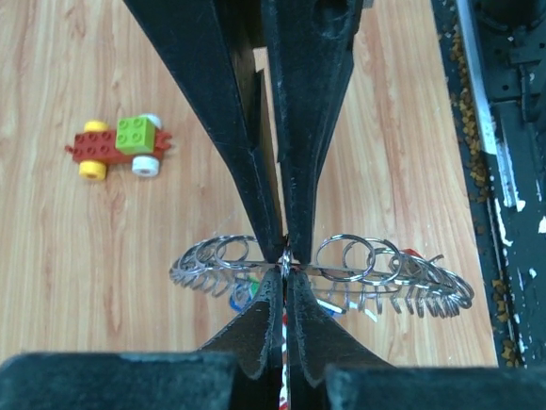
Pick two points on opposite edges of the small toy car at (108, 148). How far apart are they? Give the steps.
Actual size: about 11.7 cm
Edge pixels: (66, 151), (169, 144)
Apparent size = sqrt((169 - 66)^2 + (151 - 144)^2) = 103 px
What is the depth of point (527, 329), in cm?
34.9
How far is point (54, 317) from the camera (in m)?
0.428
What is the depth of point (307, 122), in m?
0.104
